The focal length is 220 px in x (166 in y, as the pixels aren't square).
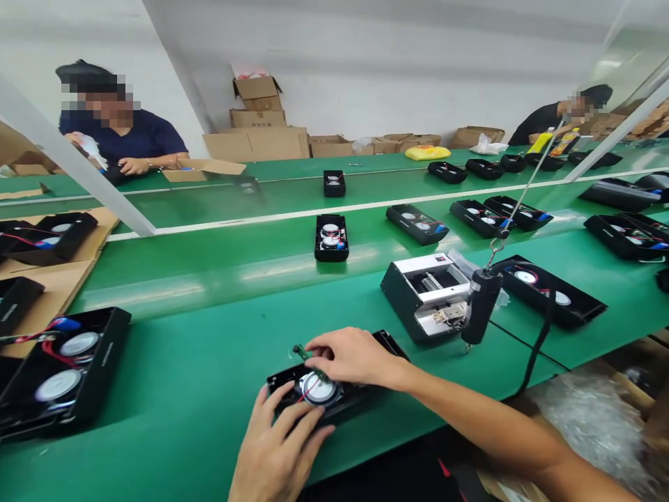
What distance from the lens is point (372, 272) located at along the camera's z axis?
2.143ft

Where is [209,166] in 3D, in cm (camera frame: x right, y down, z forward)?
(-62.3, -56.2, 112.4)

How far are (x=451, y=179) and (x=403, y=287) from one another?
3.415ft

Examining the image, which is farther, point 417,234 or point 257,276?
point 417,234

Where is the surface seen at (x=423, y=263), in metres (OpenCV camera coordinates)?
(0.184, 0.034, 0.443)

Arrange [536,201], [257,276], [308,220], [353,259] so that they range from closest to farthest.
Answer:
[257,276]
[353,259]
[308,220]
[536,201]

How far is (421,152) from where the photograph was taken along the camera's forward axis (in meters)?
1.344

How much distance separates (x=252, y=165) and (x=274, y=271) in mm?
973

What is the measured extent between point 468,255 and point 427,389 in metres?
0.679

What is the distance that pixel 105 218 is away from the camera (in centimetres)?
81.4

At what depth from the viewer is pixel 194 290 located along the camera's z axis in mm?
564

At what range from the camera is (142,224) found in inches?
28.69

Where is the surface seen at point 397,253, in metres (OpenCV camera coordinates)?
(0.204, 0.011, 0.702)

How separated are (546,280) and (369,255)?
1.512ft

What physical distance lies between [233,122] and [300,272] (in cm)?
244.5

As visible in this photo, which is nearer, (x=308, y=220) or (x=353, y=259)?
(x=353, y=259)

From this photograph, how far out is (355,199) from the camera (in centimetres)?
102.5

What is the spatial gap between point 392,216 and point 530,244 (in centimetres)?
52.1

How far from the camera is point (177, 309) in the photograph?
0.514m

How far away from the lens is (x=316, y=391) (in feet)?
1.159

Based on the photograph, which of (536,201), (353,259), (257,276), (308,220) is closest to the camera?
(257,276)

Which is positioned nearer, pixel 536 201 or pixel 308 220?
pixel 308 220

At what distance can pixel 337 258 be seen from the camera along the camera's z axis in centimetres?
61.1
